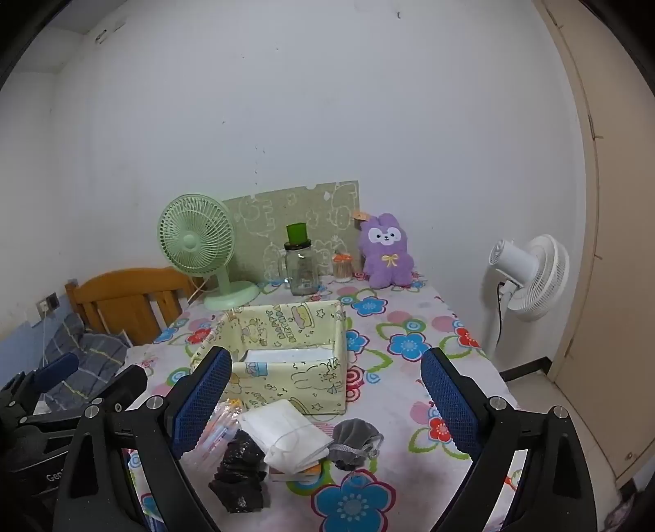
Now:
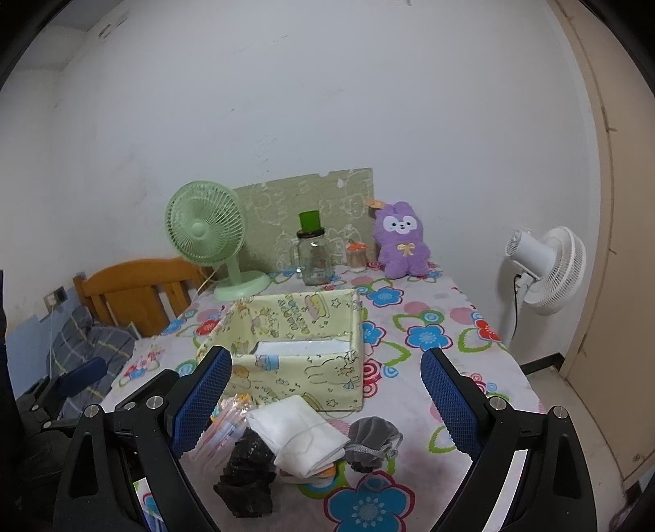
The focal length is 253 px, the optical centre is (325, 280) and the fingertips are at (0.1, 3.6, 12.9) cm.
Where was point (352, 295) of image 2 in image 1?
[336, 306]
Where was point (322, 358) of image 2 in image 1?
[307, 365]
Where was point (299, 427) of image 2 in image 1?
[286, 428]
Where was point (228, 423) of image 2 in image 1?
[221, 426]
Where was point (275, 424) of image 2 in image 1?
[264, 426]
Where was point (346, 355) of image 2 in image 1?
[329, 362]
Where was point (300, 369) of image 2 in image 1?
[286, 375]
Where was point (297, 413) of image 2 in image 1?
[285, 416]
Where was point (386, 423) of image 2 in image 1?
[367, 425]
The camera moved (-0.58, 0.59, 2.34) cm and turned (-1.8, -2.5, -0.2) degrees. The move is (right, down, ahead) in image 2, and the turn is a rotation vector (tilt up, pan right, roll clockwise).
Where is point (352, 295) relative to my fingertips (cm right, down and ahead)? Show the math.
In image 1: (336, 306)
Lens distortion: small
Corrected for the turn = (336, 306) rotated by (1.8, 2.5, 0.2) degrees = (347, 298)
Disparity in x = 347 − 352 = -5 px, too small to triangulate
Depth by eye ≈ 37.4 cm
Right of the camera = (x − centre x) × depth / focal length = (352 − 325) × 37.4 / 253 = 4.0 cm
Down from the camera = (y − centre y) × depth / focal length = (295 − 280) × 37.4 / 253 = 2.2 cm
From the fingertips = (right, down, depth) − fingertips = (4.0, 2.2, 37.4) − (0.1, 3.6, 12.9) = (3.9, -1.4, 24.5) cm
Between the fingers? no
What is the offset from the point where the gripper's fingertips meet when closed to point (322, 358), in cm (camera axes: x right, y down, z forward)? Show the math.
In image 1: (307, 365)
Lens distortion: small
Corrected for the turn = (307, 365) rotated by (1.8, 2.5, 0.2) degrees = (318, 356)
Disparity in x = 318 − 322 = -4 px, too small to triangulate
Depth by eye ≈ 25.0 cm
Right of the camera ≈ -0.3 cm
Down from the camera ≈ 8.0 cm
From the fingertips = (right, down, depth) − fingertips = (-0.3, 8.0, 25.0) − (0.1, 3.6, 12.9) = (-0.4, 4.4, 12.1) cm
Between the fingers? no
